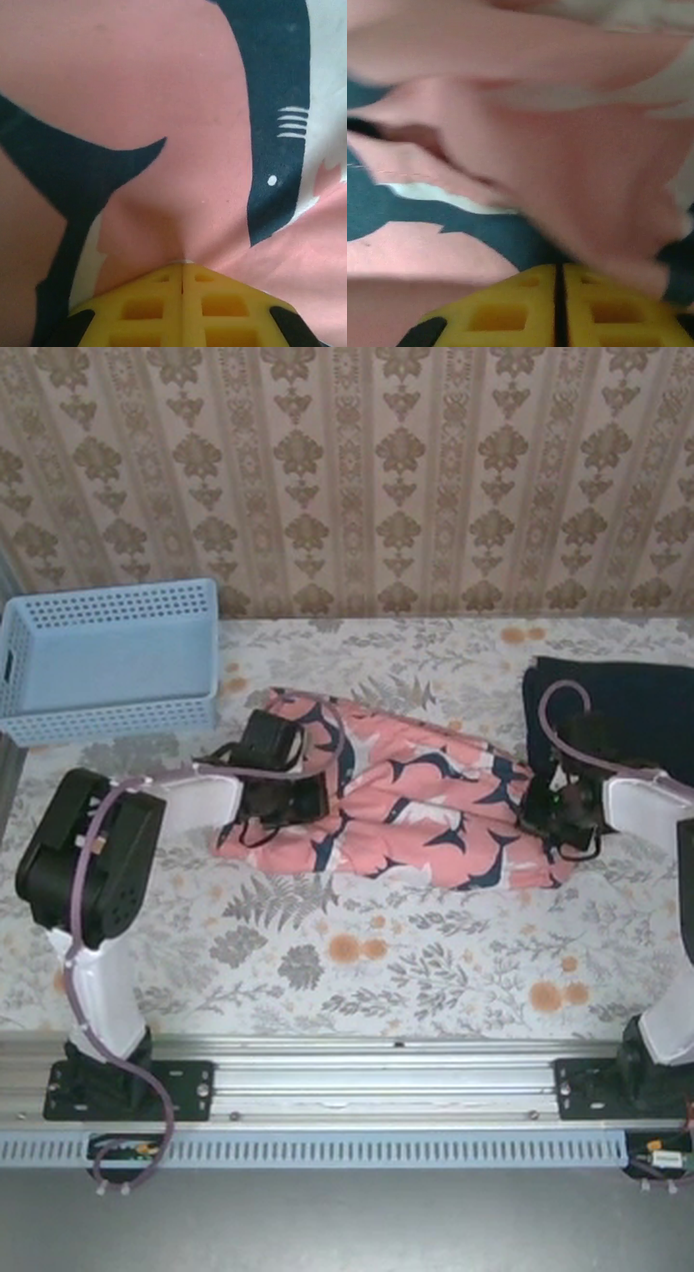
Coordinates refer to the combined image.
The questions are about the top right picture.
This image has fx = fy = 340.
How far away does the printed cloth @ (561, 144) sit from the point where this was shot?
2.8 inches
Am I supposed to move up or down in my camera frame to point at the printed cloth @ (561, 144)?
up
